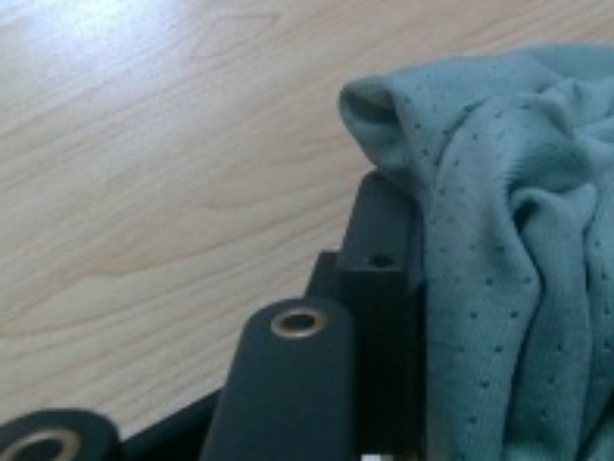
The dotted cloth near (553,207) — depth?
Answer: 8.0 cm
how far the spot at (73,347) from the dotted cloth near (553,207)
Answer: 12.2 cm
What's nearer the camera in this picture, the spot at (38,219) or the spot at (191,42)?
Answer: the spot at (38,219)
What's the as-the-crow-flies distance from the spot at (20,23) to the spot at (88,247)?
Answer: 9.5 cm
